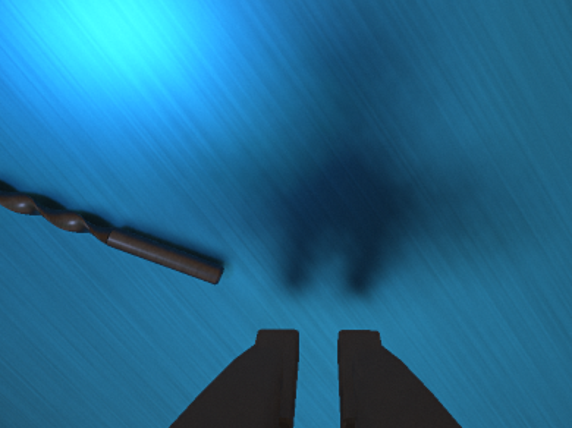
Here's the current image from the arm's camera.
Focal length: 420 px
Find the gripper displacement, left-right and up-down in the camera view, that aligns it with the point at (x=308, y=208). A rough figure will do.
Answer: 0 cm left and 3 cm up in the gripper frame.
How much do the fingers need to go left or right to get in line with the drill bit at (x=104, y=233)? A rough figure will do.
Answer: From here, 5 cm left.
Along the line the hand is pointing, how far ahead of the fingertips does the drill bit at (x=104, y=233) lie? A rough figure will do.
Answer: About 1 cm along the axis.
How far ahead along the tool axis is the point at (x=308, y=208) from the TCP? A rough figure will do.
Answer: Around 1 cm to go.
